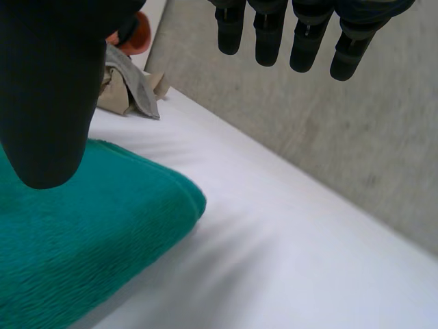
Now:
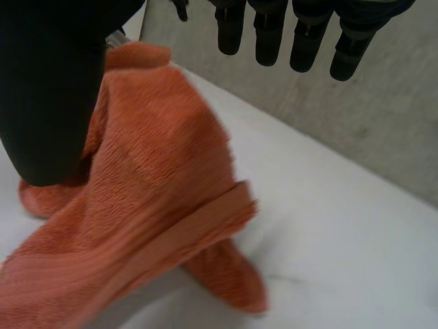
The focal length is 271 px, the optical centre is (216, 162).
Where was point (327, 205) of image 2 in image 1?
[342, 266]
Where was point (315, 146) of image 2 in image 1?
[322, 190]
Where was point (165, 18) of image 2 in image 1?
[174, 46]
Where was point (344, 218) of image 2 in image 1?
[362, 285]
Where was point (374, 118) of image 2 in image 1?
[385, 166]
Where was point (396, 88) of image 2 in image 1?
[410, 137]
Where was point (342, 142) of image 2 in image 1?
[350, 188]
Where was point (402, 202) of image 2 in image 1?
[417, 261]
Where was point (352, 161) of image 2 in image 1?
[360, 209]
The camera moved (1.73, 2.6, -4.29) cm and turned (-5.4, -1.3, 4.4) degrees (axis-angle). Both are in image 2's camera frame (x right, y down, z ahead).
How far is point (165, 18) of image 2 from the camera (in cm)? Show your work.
Same point in image 1: (174, 46)
Lens distortion: small
Without the rotation = (174, 46) rotated by (5.4, 1.3, -4.4) degrees = (168, 19)
Parallax in x = 168 − 165 = 3 px, too small to triangulate
Depth ≈ 87.5 cm
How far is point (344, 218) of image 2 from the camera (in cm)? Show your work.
Same point in image 1: (362, 285)
Lens distortion: small
Without the rotation = (362, 285) rotated by (5.4, 1.3, -4.4) degrees = (373, 245)
Parallax in x = 373 − 344 = 29 px
Pixels from centre = 373 − 216 = 157 px
Depth = (focal length × move right − pixels from centre × move ahead) / parallax = (271 × 1.73 − 157 × (-4.29)) / 29 = (468.83 − (-673.53)) / 29 = 1142.36 / 29 = 39.4 cm
